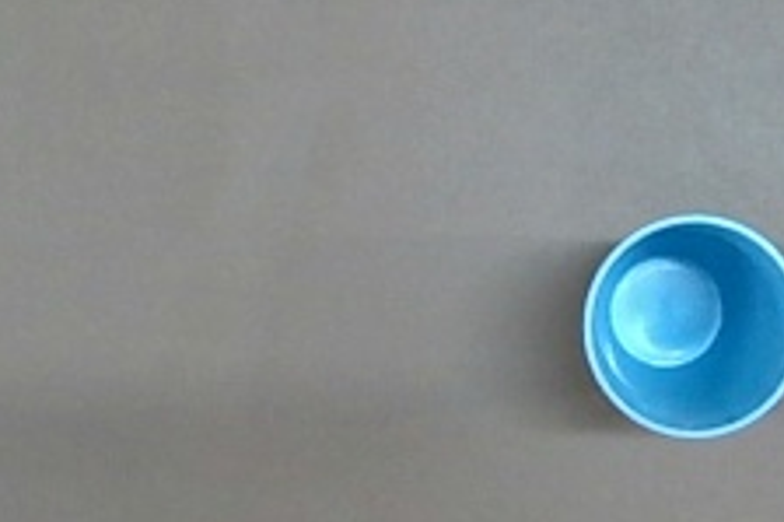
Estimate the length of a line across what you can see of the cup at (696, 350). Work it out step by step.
True size ≈ 8.8 cm
Edge pixels: (696, 215), (696, 436)
Apparent size = 436 − 215 = 221 px
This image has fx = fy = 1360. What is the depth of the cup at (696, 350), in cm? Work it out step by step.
Depth = focal length × true size ÷ apparent size = 1360 × 8.8 ÷ 221 = 54.2 cm
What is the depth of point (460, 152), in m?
0.577
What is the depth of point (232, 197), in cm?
58.2
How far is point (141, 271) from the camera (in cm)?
58.7
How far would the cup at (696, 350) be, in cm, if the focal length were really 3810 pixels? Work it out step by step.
Depth = focal length × true size ÷ apparent size = 3810 × 8.8 ÷ 221 = 151.7 cm
